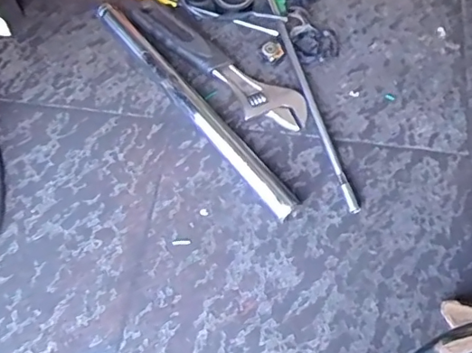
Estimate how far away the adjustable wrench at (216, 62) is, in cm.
58.2
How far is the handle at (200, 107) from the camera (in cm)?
55.7
